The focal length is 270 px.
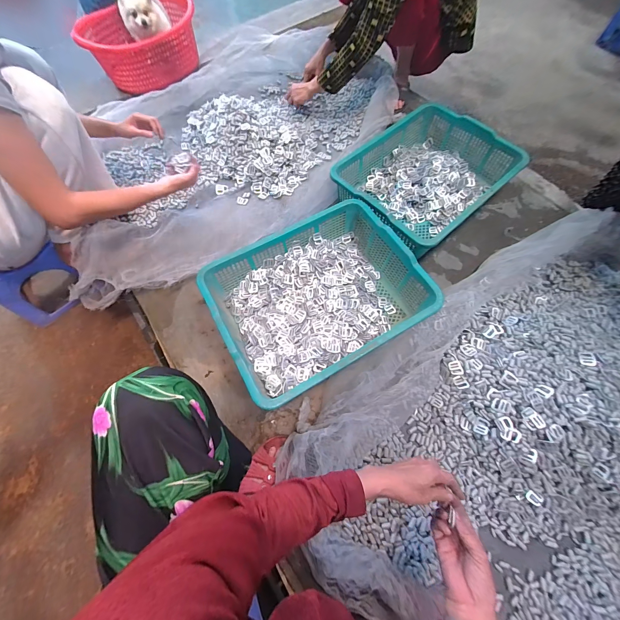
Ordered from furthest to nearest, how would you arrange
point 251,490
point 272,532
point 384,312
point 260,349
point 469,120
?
point 469,120
point 384,312
point 260,349
point 251,490
point 272,532

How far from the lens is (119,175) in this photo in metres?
0.924

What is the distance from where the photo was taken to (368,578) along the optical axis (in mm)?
433

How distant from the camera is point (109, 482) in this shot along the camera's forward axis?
286 mm

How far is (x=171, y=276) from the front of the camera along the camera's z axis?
751 millimetres

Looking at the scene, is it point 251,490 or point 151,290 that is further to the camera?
point 151,290

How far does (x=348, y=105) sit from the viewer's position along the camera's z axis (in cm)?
108.8

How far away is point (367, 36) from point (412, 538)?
50.15 inches

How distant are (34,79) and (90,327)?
0.655 m

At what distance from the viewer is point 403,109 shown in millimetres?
1067

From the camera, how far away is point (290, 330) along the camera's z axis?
2.145 feet

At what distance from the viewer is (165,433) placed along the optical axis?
298mm

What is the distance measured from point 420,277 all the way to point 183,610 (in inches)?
25.48

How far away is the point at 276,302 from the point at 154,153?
0.820 meters

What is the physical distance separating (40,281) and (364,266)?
3.766 feet

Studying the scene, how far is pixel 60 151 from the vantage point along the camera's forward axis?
0.591 metres

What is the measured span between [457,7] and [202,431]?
1350 mm

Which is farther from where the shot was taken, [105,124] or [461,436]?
[105,124]

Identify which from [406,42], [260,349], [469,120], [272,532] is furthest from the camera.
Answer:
[406,42]

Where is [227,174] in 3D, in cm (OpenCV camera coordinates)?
(-28.8, -47.2, 96.0)

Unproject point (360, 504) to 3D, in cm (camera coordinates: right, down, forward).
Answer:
(6.8, 26.1, 36.9)

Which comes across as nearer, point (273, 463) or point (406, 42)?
point (273, 463)

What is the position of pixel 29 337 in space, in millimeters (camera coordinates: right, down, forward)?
(-909, 90, 890)
